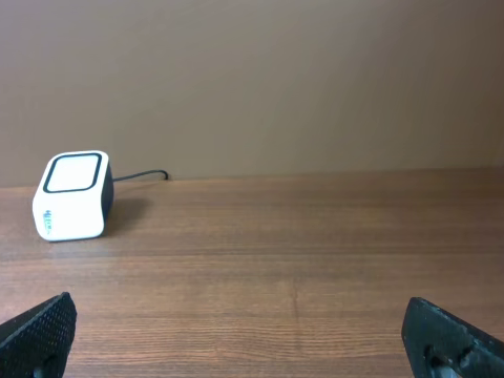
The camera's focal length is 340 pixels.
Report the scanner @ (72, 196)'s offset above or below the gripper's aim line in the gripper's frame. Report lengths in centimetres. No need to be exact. 13 cm down.
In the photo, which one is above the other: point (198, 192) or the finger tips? Point (198, 192).
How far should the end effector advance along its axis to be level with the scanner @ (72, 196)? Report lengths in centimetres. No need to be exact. Around 33 cm.
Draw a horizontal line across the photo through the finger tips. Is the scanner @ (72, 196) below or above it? Above.
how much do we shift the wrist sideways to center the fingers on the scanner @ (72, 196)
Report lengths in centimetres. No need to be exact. 22 cm to the left.
